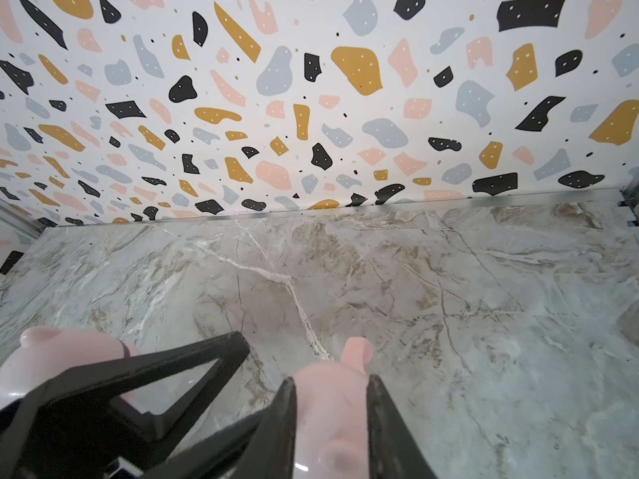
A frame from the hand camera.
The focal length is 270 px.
Input: The spot at pixel (170, 44) — depth?
Output: Roughly 32.2 centimetres.
Input: The spot at pixel (304, 345) — depth?
Output: Roughly 33.2 centimetres.
Input: The spot at pixel (183, 125) — depth?
Output: Roughly 41.0 centimetres.
Input: The spot at pixel (466, 161) — depth?
Output: Roughly 35.8 centimetres.
Input: The spot at pixel (275, 270) — depth?
Output: Roughly 41.1 centimetres.
Input: The spot at pixel (265, 246) — depth?
Output: Roughly 44.6 centimetres.
Input: Need depth of the spot at pixel (193, 409) from the camera.
Output: Roughly 14.6 centimetres.
